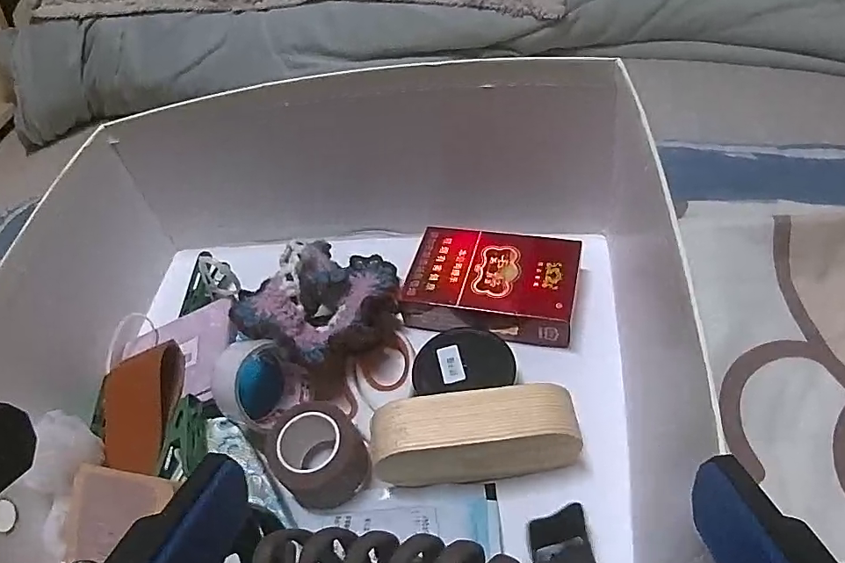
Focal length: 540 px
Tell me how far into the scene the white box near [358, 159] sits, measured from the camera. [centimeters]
about 28.6 cm

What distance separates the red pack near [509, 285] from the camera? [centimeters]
about 27.3 cm

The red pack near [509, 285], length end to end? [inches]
about 3.4 in

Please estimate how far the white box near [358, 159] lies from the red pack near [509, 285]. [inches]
about 4.3 in

